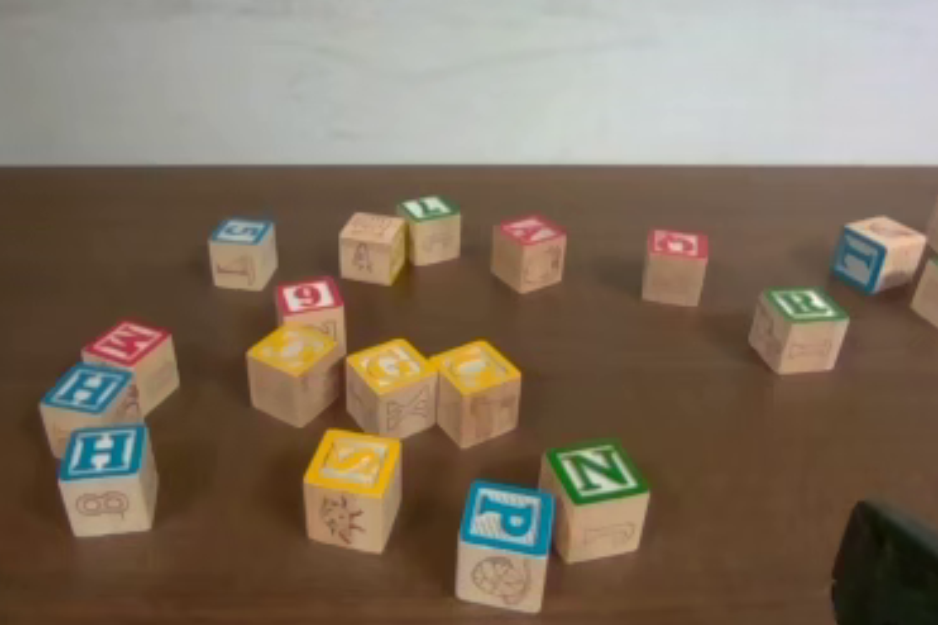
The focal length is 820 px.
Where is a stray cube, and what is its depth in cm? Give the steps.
Pixel: (506, 532)
Endpoints: (496, 605), (512, 487)
Span in the image = √((512 − 496)² + (605 − 487)²) = 119 px
Actual span ≈ 4.0 cm
Depth = focal length × actual span / span in the image = 820 × 4.0 / 119 = 27.6 cm
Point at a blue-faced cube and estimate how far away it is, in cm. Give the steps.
Pixel: (107, 464)
Endpoints: (103, 429), (113, 532)
Span in the image = √((113 − 103)² + (532 − 429)²) = 103 px
Actual span ≈ 3.9 cm
Depth = focal length × actual span / span in the image = 820 × 3.9 / 103 = 31.0 cm
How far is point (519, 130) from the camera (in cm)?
61.3
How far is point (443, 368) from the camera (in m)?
0.357
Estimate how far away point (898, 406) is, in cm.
37.6
